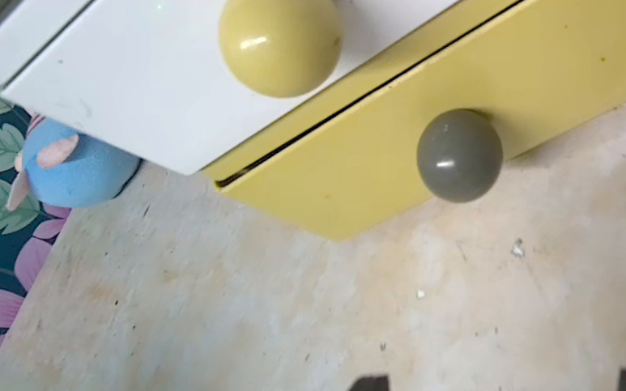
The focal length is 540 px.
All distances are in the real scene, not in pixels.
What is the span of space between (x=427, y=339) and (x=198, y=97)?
0.364 feet

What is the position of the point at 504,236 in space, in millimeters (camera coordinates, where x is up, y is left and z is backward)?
(-15, -69, -192)

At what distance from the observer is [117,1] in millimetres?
156

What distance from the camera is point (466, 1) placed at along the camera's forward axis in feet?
0.45

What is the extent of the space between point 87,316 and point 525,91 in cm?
38.0

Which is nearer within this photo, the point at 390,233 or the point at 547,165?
the point at 547,165

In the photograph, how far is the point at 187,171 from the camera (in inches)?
8.64

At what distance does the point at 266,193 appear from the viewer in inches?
8.86

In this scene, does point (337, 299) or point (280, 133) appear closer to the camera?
point (280, 133)

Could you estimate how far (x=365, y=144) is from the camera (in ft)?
0.64

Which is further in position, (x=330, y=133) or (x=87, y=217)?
(x=87, y=217)

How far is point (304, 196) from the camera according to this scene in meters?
0.23

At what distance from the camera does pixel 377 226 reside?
249 mm

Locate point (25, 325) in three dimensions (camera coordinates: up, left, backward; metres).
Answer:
(-0.088, 0.212, -0.547)

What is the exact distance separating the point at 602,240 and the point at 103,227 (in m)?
0.43

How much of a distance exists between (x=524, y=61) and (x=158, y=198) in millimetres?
349

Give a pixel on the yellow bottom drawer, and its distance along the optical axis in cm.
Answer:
[526, 58], 14.8 cm

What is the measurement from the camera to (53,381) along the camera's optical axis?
45.8 cm
